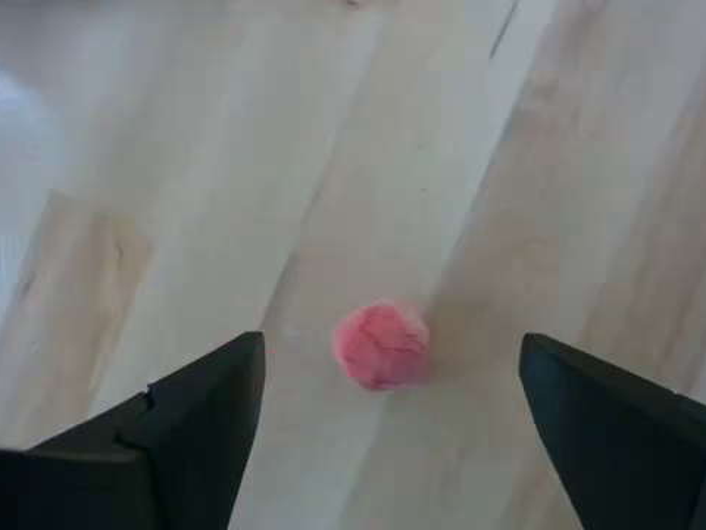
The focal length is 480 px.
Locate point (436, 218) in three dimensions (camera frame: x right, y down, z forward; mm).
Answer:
(26, -15, 151)

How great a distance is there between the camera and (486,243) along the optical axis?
149mm

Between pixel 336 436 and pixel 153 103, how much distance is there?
127 mm

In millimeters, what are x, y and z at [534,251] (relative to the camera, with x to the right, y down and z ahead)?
(56, -4, 147)

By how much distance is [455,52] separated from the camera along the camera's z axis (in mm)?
150

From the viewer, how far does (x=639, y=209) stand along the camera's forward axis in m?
0.143

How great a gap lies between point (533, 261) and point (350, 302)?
58 millimetres

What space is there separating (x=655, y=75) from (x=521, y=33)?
0.042 metres

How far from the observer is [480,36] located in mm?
149

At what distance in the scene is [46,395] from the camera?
0.164m

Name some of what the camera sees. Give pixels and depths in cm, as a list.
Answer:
- round pink fruit (381,343): 13.9 cm

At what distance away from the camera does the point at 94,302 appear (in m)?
0.164

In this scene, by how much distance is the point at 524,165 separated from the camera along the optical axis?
0.483 feet

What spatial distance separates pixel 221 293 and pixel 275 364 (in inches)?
1.17

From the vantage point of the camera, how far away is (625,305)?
5.67 inches
